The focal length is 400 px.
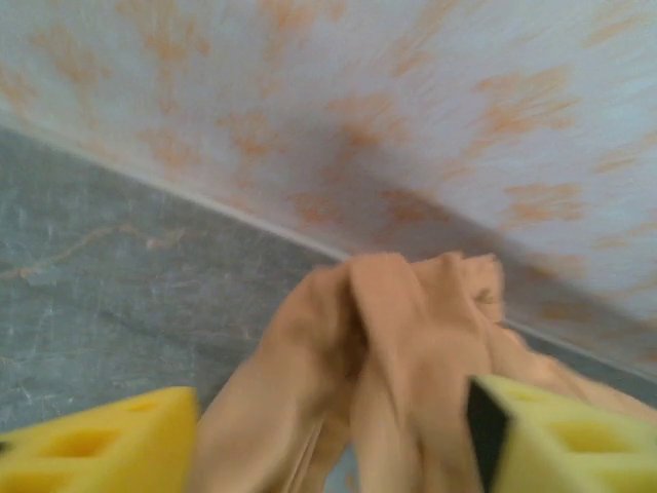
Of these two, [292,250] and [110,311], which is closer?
[110,311]

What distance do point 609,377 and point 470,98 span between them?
40.6cm

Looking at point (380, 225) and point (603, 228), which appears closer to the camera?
point (603, 228)

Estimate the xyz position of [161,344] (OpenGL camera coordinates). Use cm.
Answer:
(-13.3, -8.0, -33.1)

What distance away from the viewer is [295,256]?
397mm

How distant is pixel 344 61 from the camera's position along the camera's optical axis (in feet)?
0.77

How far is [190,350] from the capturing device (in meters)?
0.34

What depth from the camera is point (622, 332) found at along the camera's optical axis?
42.6cm

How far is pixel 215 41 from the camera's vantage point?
9.70 inches

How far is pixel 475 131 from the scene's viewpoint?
0.25 metres

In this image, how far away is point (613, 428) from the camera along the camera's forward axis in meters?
0.07

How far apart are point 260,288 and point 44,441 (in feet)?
1.01

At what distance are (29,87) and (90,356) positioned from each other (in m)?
0.23

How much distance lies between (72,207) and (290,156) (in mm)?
199

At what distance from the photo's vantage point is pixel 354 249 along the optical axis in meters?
0.41

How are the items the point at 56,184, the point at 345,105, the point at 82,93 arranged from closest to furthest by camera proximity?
the point at 345,105
the point at 82,93
the point at 56,184

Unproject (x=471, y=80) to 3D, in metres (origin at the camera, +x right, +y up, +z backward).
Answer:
(0.082, 0.093, -0.223)

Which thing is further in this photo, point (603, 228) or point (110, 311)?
point (110, 311)

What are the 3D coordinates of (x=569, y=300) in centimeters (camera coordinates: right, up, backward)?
(24.4, -5.3, -39.8)

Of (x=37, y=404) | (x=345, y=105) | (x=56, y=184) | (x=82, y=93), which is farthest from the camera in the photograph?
(x=56, y=184)

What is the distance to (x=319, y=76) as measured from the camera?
248mm

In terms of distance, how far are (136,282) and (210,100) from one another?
167 mm

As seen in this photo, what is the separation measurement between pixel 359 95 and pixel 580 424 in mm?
223
